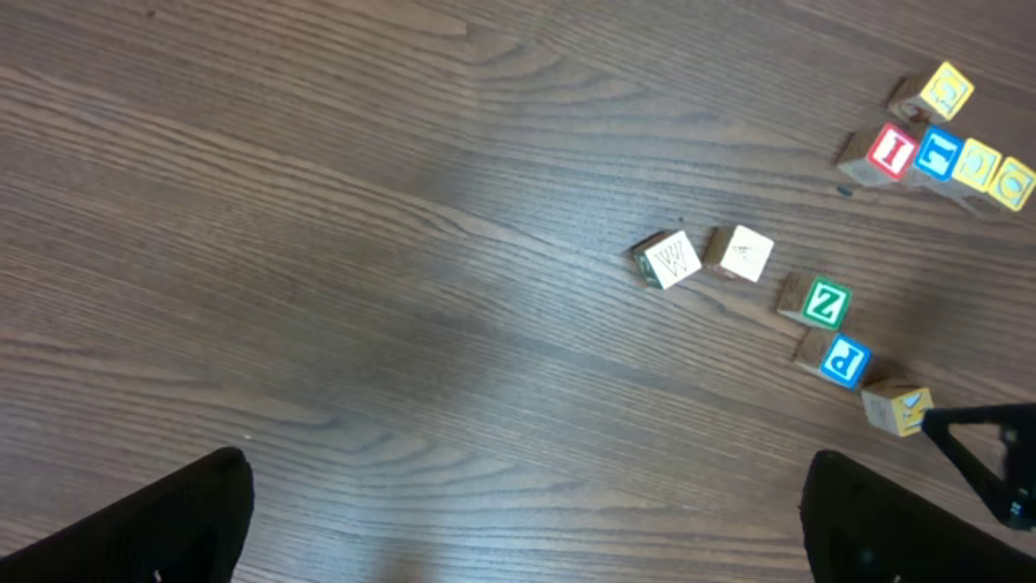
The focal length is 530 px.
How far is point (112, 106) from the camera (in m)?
0.337
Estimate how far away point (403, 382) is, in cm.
36.8
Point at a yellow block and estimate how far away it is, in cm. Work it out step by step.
Pixel: (947, 91)
Endpoints: (934, 107), (960, 74)
Span in the image = sqrt((960 - 934)^2 + (107 - 74)^2) = 42 px
Actual span ≈ 2.9 cm
Depth = focal length * actual span / span in the image = 530 * 2.9 / 42 = 36.6 cm
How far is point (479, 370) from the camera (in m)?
0.372
